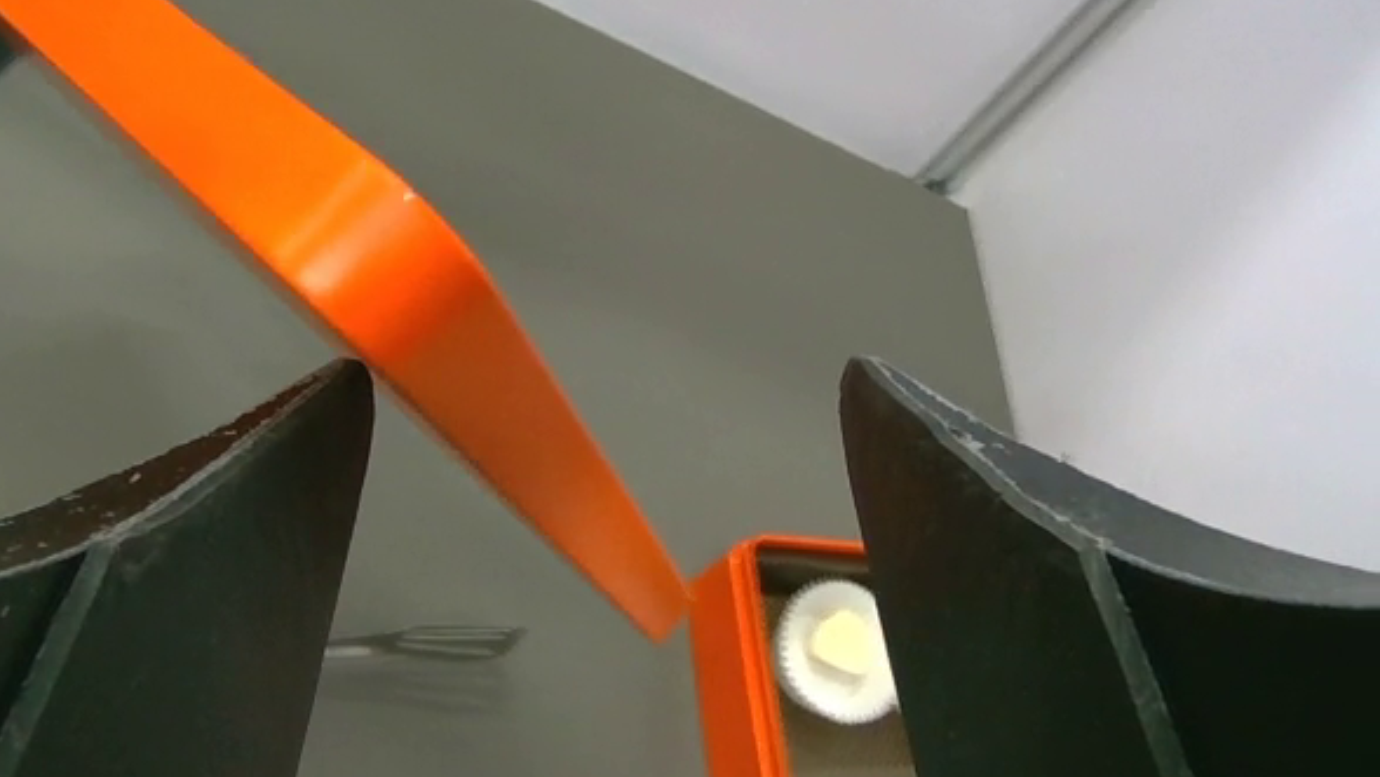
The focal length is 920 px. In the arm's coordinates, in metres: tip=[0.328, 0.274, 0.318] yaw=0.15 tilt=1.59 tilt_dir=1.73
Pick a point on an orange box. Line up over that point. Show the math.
Orange box: at (752, 733)
Going straight down, the gripper lands at: (243, 775)
Error right in the picture ~ 0.202 m
Error up in the picture ~ 0.027 m
Picture right, in the arm's axes = (cos(yaw), sin(yaw)) = (cos(0.15), sin(0.15)) = (0.989, 0.149)
Picture up, in the arm's axes = (-sin(yaw), cos(yaw)) = (-0.149, 0.989)
Move = error right * picture right + error up * picture up = 0.202 * (0.989, 0.149) + 0.027 * (-0.149, 0.989) = (0.196, 0.057) m
Target = tip + move = (0.328, 0.274) + (0.196, 0.057) = (0.524, 0.331) m
Length of the move = sqrt(0.196**2 + 0.057**2) = 0.204 m
Already lined up (within 0.02 m)? 0.204 >= 0.02, so no
